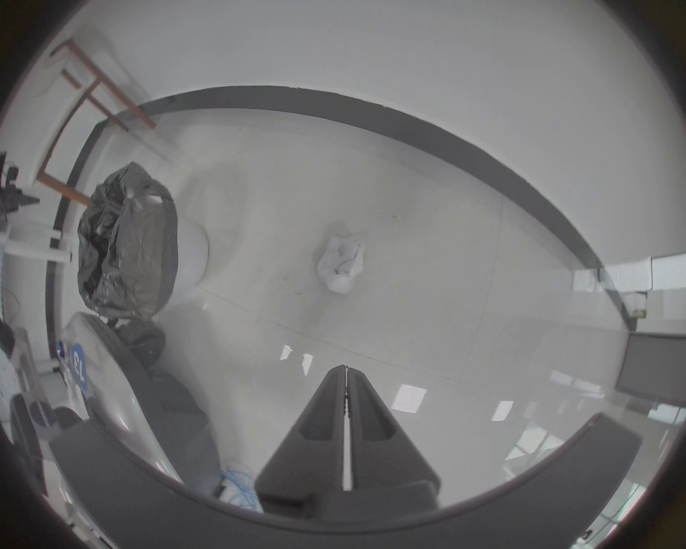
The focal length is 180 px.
- How far off is the spot at pixel (x=224, y=124) from whoever took this picture? Give it in mm.
- 403 mm
- At what distance from the camera does the spot at pixel (x=302, y=404) appear? Give it in mm.
- 359 mm
- Give me the range from the camera to the spot at pixel (x=373, y=126). Give it in mm.
- 373 mm
- From where this photo was taken, how far away is the spot at pixel (x=373, y=108)? Give it in mm.
- 323 mm
- How far away does the spot at pixel (x=284, y=293) sit from the point where this was shot? Give it in mm.
- 376 mm
- Give the depth of the spot at pixel (x=466, y=321) relative to the camera. Give it in mm.
- 370 mm
- How far off is the spot at pixel (x=224, y=124) from the spot at pixel (x=373, y=108)? Give it in mm.
- 438 mm
- What is the depth value of the spot at pixel (x=463, y=242)? Give it in mm.
- 380 mm
